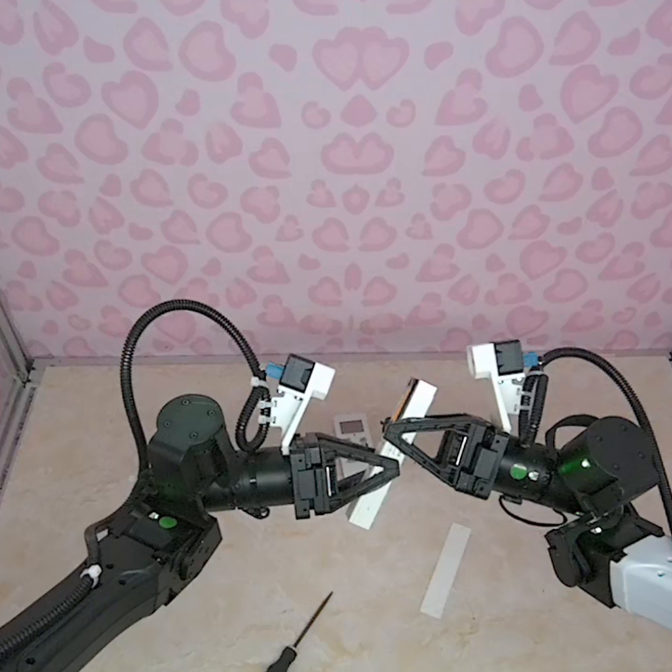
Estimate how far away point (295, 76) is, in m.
0.900
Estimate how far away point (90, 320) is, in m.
1.192
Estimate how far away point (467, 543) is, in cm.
99.2
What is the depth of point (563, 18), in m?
0.853
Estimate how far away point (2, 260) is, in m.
1.094
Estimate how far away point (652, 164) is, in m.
0.993
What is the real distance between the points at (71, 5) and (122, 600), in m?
0.717
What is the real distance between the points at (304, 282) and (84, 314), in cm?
38.0
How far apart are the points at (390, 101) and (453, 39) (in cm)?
10.6
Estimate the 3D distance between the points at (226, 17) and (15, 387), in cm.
72.8
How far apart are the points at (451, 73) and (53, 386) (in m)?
0.802
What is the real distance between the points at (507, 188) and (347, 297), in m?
0.303
